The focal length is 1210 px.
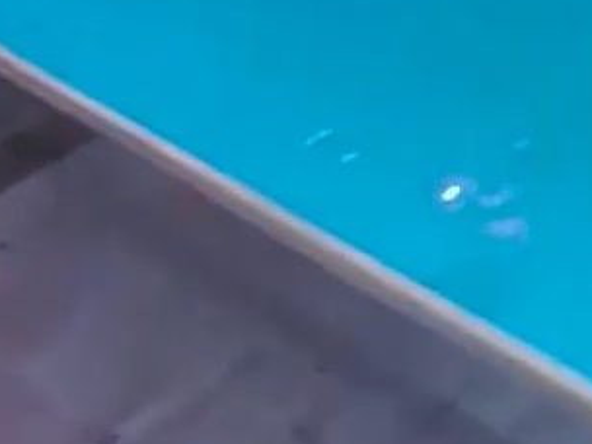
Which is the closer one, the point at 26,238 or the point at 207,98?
the point at 207,98

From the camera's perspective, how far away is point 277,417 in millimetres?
1493

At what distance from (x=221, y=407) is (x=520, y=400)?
37.1 centimetres

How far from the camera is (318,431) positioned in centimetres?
147.5

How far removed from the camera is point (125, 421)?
1536 mm

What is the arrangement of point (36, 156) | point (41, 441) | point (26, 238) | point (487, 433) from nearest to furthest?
point (487, 433), point (41, 441), point (26, 238), point (36, 156)

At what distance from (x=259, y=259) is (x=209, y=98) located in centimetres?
24.4

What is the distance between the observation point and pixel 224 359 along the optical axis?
1537mm

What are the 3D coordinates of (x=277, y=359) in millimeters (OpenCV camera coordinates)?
(-21, 168, 1516)

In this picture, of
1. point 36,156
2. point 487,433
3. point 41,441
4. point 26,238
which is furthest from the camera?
point 36,156

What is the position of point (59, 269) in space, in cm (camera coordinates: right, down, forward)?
(-31.6, 6.2, 167.5)

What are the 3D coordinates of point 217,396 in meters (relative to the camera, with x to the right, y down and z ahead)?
(-0.095, 0.213, 1.526)

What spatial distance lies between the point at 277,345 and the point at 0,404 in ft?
1.172

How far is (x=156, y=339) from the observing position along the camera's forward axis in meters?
1.570

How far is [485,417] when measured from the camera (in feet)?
4.600

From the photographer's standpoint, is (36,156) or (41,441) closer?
(41,441)

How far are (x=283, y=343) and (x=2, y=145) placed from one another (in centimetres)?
74.9

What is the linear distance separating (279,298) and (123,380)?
219 mm

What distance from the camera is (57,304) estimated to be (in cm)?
164.3

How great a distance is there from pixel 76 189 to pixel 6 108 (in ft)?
1.219

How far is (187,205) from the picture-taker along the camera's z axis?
1.602 meters

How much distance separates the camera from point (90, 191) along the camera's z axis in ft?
5.605
